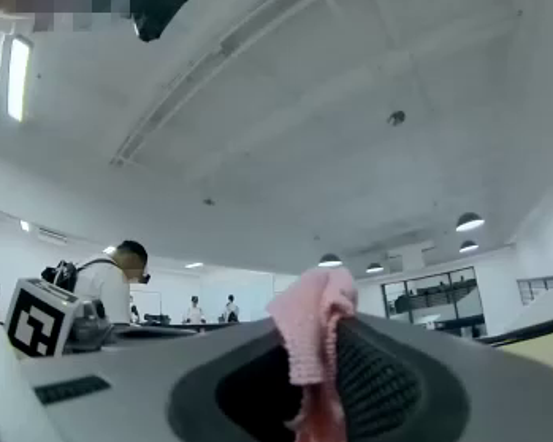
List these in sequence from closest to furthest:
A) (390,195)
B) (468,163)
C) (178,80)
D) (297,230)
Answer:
1. (178,80)
2. (468,163)
3. (390,195)
4. (297,230)

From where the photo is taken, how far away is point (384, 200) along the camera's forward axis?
15.215ft

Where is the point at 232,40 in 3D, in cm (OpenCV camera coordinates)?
(-46.5, -158.2, 181.5)

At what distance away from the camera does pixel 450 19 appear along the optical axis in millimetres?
1452

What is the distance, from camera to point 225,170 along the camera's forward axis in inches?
158.82

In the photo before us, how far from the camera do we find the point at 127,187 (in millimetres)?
3726

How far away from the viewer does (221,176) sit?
13.755ft

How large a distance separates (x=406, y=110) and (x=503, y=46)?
57.55 inches

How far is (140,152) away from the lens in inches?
140.66

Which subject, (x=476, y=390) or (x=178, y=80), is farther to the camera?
(x=178, y=80)

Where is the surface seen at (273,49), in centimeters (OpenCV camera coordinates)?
(-9.8, -171.7, 208.7)

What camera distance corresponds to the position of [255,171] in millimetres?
4044

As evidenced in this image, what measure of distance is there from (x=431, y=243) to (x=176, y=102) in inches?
258.99

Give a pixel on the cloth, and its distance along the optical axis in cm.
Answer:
[316, 390], 9.9 cm

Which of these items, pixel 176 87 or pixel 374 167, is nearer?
pixel 176 87

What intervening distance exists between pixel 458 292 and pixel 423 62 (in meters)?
5.857

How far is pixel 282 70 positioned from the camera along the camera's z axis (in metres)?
2.317

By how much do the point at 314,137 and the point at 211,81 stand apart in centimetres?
155.2
